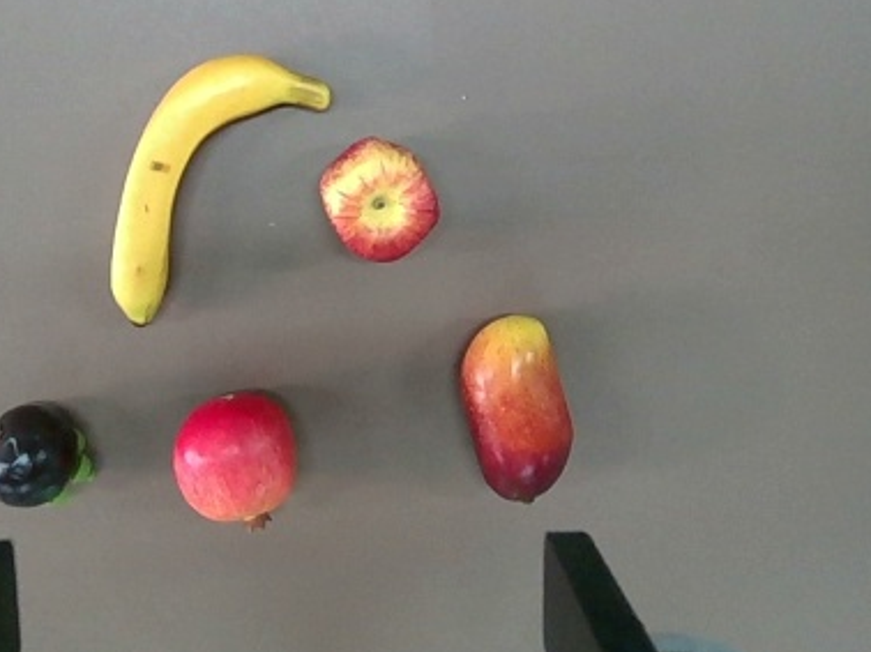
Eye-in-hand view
Would pushing the long yellow banana at (236,86) toward the apple at (379,201) send it rightward in this image?
=> Yes
Which way would a fan aimed from the apple at (379,201) at the long yellow banana at (236,86) push the air, left or right as seen by the camera?
=> Left
Suppose the wrist-camera picture is spun 180 degrees. Of the apple at (379,201) or the long yellow banana at (236,86), which ends up closer to the image's bottom?
=> The long yellow banana
